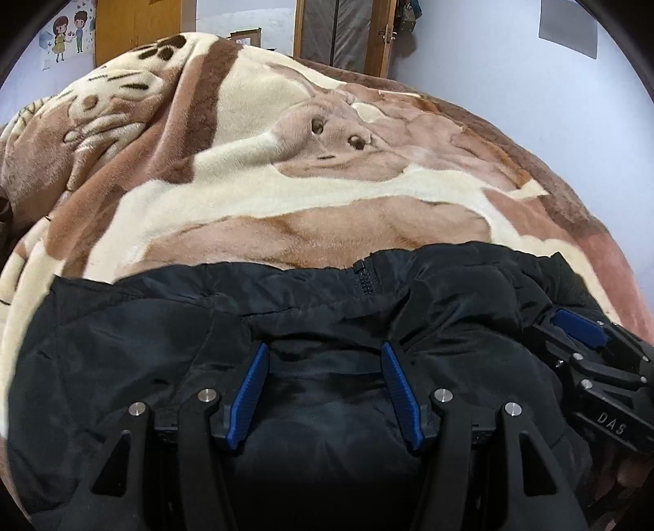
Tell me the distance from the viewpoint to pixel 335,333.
128 millimeters
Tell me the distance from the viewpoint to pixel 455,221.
265 millimeters
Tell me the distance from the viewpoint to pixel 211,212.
255 millimeters
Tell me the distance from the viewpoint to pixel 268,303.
141 millimeters
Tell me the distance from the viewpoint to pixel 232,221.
242 millimeters
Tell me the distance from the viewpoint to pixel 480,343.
119 millimeters
